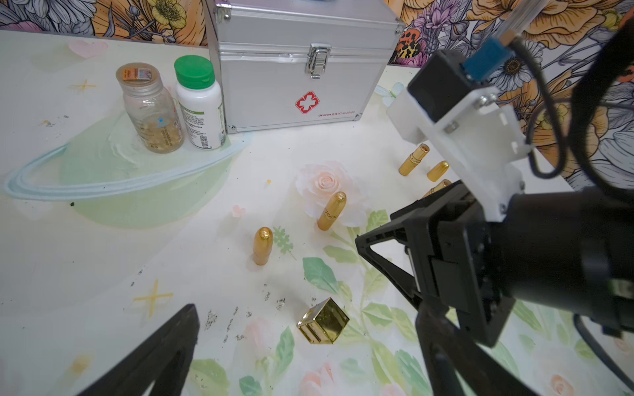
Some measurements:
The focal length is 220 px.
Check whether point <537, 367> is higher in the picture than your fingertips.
no
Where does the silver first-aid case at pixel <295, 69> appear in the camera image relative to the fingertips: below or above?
above
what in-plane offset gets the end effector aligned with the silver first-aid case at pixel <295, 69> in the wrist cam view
left 21 millimetres, then up 90 millimetres
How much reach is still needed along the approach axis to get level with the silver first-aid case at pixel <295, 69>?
about 277 millimetres
